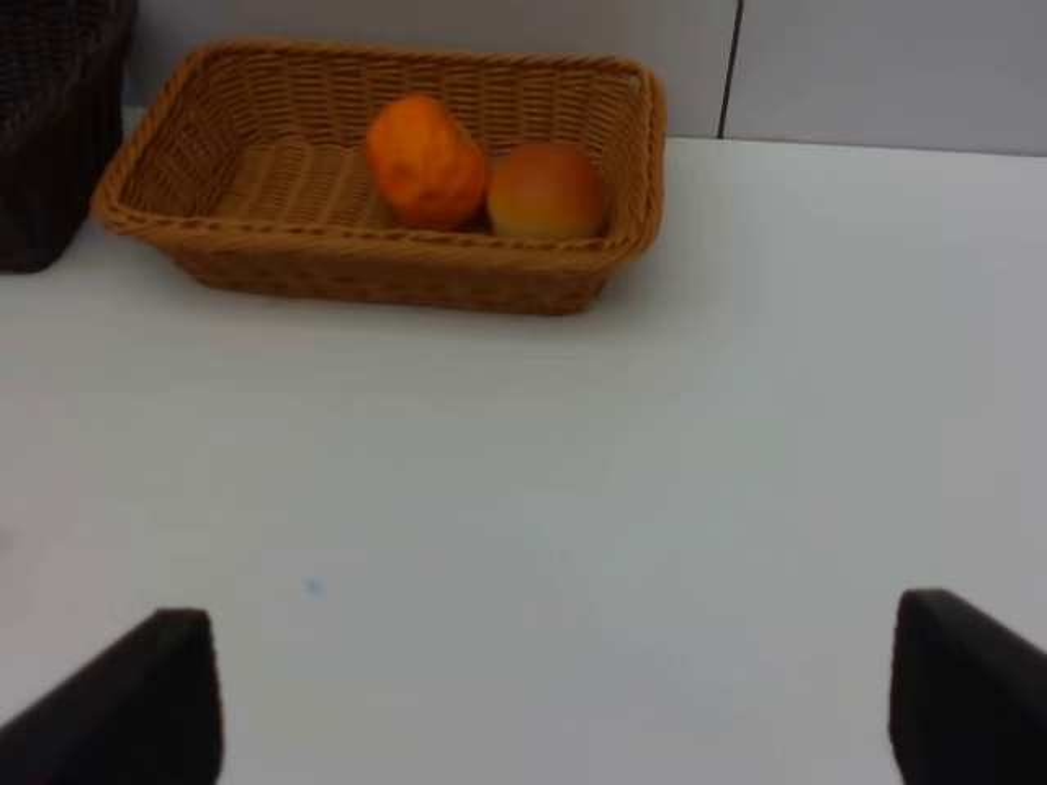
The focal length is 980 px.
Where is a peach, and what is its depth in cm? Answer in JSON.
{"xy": [543, 188], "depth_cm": 49.1}
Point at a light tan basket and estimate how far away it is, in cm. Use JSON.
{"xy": [262, 182], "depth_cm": 57.6}
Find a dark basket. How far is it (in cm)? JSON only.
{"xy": [58, 116], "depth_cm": 49.6}
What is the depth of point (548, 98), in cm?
57.2
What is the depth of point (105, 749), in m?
0.10
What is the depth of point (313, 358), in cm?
48.3
